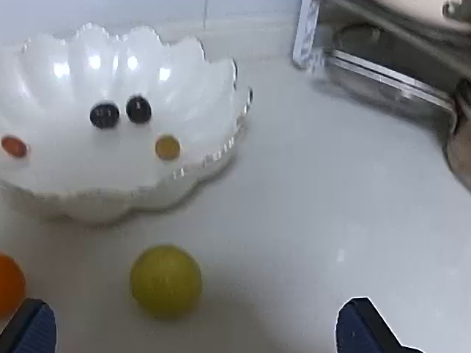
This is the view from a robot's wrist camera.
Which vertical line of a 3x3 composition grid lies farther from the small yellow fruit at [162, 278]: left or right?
right
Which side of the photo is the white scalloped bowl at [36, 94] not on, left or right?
right
